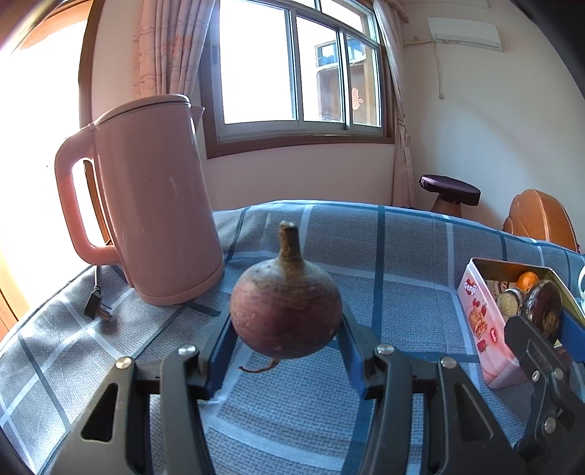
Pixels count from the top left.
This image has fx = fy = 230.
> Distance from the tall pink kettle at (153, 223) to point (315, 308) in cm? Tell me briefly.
19.6 cm
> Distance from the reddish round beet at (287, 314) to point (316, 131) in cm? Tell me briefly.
149.1 cm
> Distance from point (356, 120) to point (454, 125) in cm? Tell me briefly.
113.7 cm
